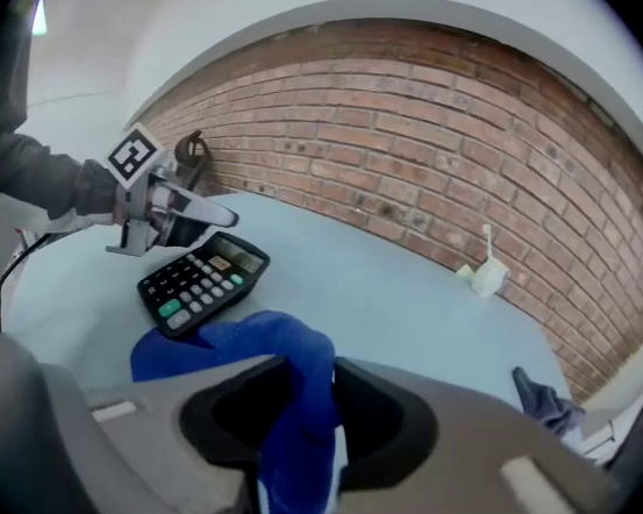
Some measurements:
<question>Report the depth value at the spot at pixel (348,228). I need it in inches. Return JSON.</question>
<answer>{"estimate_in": 21.9}</answer>
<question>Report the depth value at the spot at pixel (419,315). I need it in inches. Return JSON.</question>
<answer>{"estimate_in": 10.5}</answer>
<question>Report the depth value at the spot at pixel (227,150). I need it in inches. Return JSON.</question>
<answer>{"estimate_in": 28.7}</answer>
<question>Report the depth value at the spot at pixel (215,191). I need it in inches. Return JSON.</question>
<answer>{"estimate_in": 34.0}</answer>
